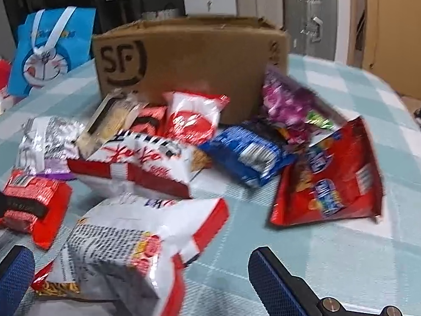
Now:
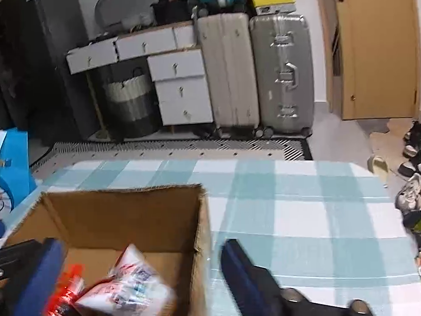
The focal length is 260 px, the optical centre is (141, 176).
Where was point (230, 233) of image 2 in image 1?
hidden
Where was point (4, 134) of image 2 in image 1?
[73, 10]
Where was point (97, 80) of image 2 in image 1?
[129, 10]
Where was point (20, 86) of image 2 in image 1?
hidden
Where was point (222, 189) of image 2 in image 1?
hidden
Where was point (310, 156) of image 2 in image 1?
hidden
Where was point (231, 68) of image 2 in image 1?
[262, 13]
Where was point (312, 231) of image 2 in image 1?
[334, 85]
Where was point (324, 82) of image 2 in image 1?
[346, 47]
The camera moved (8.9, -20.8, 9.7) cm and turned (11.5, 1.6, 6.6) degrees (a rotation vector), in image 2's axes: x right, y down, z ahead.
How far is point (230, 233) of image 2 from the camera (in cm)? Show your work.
Match in image 1: hidden, so can't triangulate
Estimated depth ≈ 35.1 cm
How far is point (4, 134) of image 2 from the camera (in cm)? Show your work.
Match in image 1: (73, 10)
Lens distortion: too large to triangulate
Estimated depth ≈ 58.9 cm
